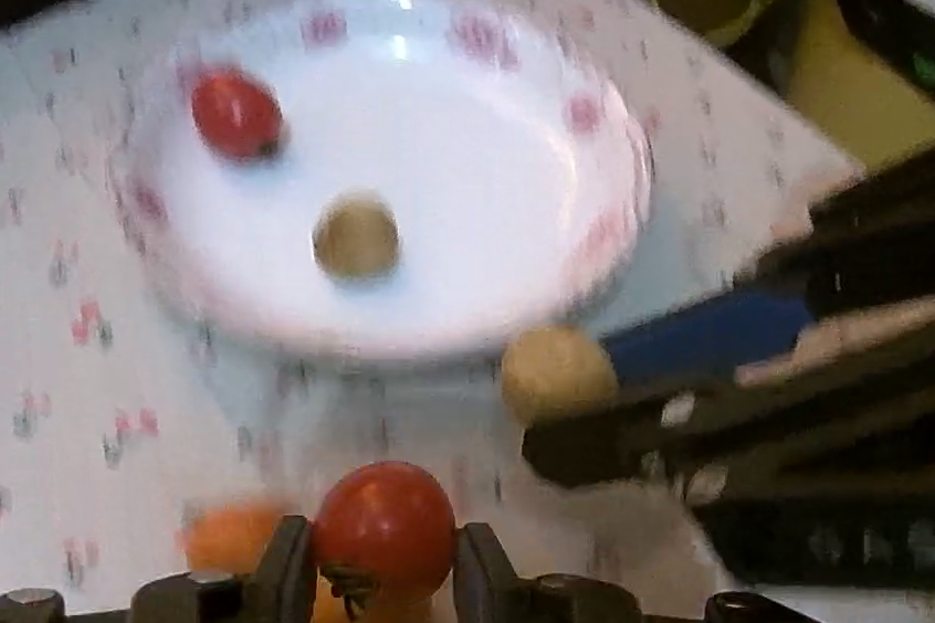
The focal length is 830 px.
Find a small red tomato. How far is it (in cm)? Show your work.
Position in the image: (240, 122)
Edges: (195, 120), (279, 106)
Apparent size = sqrt((279 - 195)^2 + (120 - 106)^2) = 85 px
Actual size ≈ 2.9 cm
Depth = focal length * actual size / apparent size = 830 * 2.9 / 85 = 28.3 cm
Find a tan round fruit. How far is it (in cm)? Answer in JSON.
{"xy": [553, 371], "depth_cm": 17.5}
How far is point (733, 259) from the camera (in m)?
0.277
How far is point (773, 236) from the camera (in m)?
0.283
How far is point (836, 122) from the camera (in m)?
0.597
